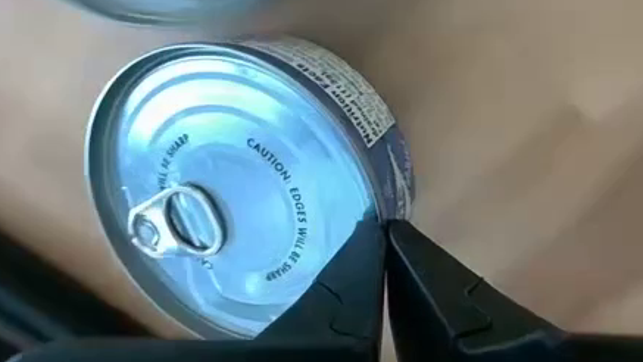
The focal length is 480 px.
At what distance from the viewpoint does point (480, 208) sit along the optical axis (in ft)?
0.513

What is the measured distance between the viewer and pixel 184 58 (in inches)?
4.40

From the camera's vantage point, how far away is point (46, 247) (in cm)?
19.0

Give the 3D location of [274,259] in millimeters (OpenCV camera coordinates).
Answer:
(-12, 20, 124)

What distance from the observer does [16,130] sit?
0.549 feet

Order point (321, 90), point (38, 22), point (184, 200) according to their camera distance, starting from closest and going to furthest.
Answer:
point (321, 90) < point (184, 200) < point (38, 22)

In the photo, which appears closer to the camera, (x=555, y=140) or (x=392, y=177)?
(x=392, y=177)

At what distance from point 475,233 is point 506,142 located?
0.112 ft

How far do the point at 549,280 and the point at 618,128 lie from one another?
0.058m

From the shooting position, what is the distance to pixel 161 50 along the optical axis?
0.111m

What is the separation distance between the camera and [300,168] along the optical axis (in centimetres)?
11.2

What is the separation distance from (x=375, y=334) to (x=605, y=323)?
0.489ft

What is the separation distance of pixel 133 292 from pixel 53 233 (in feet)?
0.123

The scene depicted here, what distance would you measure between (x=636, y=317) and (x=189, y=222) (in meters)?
0.158

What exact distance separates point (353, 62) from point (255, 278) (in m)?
0.068

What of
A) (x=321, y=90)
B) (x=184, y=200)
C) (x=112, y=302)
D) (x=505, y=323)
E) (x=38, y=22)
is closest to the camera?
(x=505, y=323)

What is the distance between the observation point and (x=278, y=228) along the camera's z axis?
0.121 meters

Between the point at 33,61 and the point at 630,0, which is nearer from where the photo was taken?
the point at 630,0

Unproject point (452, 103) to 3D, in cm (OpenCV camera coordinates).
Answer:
(4.0, -2.3, 14.2)

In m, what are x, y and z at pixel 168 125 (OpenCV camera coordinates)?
(-0.038, -0.014, 0.121)

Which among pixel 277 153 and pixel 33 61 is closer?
pixel 277 153

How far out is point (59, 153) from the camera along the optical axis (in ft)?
0.556

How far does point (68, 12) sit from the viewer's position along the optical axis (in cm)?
14.6
